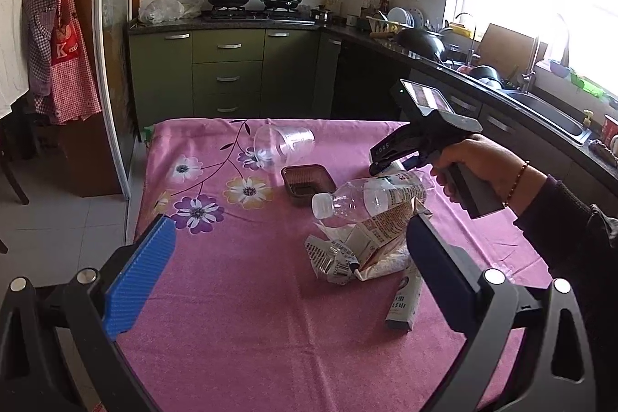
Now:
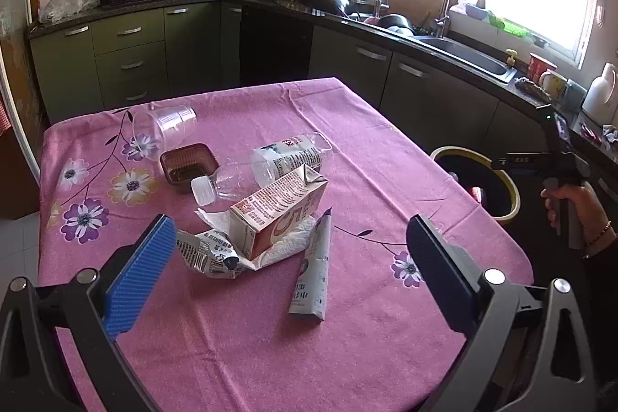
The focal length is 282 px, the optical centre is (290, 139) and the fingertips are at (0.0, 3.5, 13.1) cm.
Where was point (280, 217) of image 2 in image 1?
[395, 238]
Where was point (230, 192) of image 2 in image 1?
[343, 211]
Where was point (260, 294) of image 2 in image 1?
[360, 302]
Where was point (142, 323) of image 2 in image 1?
[247, 315]
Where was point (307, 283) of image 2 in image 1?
[406, 296]
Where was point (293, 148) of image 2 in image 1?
[405, 182]
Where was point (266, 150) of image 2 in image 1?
[382, 180]
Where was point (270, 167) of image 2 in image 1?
[380, 195]
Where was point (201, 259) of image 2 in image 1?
[327, 262]
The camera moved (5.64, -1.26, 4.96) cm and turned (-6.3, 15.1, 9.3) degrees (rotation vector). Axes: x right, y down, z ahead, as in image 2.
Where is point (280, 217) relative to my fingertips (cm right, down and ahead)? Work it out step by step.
Match in image 1: (395, 238)
Lens distortion: too large to triangulate
Depth by eye: about 25.3 cm
Right of the camera = (x - centre x) * depth / focal length = (280 - 290) * 25.3 / 282 = -0.9 cm
Down from the camera = (y - centre y) * depth / focal length = (217 - 139) * 25.3 / 282 = 7.0 cm
From the fingertips = (right, down, depth) - fingertips = (-0.9, 7.0, 25.3) - (0.0, 3.5, 13.1) = (-0.9, 3.5, 12.2) cm
Between the fingers? no
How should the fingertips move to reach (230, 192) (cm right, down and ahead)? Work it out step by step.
Match in image 1: (343, 211)
Lens distortion: too large to triangulate
Depth by eye: about 33.4 cm
Right of the camera: about -7.3 cm
Down from the camera: about 6.4 cm
From the fingertips = (right, down, depth) - fingertips = (-7.3, 6.4, 33.4) - (0.0, 3.5, 13.1) = (-7.3, 2.9, 20.3) cm
Between the fingers? no
